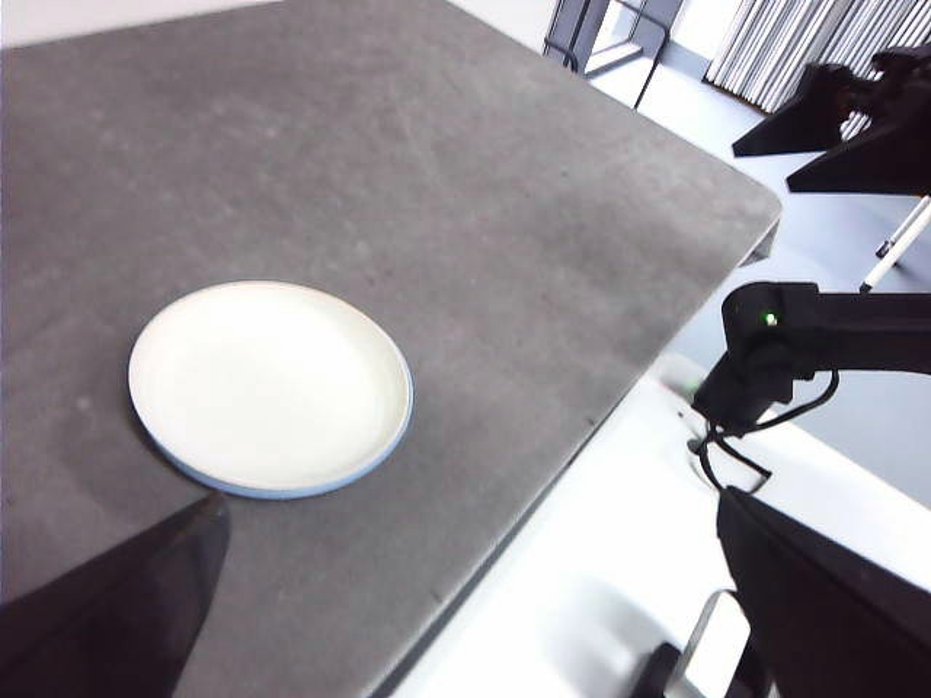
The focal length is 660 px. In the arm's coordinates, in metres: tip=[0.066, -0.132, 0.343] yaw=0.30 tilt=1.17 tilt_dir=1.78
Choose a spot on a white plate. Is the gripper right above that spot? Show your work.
White plate: at (265, 381)
Where the gripper would land: below the image
Error right in the image ~ -0.107 m
Error up in the image ~ 0.296 m
Image right, in the arm's axes = (cos(yaw), sin(yaw)) = (cos(0.30), sin(0.30)) = (0.955, 0.296)
Image up, in the arm's axes = (-sin(yaw), cos(yaw)) = (-0.296, 0.955)
Move = error right * image right + error up * image up = -0.107 * (0.955, 0.296) + 0.296 * (-0.296, 0.955) = (-0.190, 0.251) m
Goal = tip + move = (0.066, -0.132) + (-0.190, 0.251) = (-0.124, 0.119) m
Distance to move = sqrt((-0.190)**2 + 0.251**2) = 0.315 m
Lined up (within 0.02 m)? 0.315 >= 0.02, so no
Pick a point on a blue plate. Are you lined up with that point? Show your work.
Blue plate: at (381, 450)
Where the gripper would land: below the image
Error right in the image ~ -0.009 m
Error up in the image ~ 0.242 m
Image right, in the arm's axes = (cos(yaw), sin(yaw)) = (cos(0.30), sin(0.30)) = (0.955, 0.296)
Image up, in the arm's axes = (-sin(yaw), cos(yaw)) = (-0.296, 0.955)
Move = error right * image right + error up * image up = -0.009 * (0.955, 0.296) + 0.242 * (-0.296, 0.955) = (-0.080, 0.228) m
Goal = tip + move = (0.066, -0.132) + (-0.080, 0.228) = (-0.014, 0.096) m
Distance to move = sqrt((-0.080)**2 + 0.228**2) = 0.242 m
Lined up (within 0.02 m)? 0.242 >= 0.02, so no
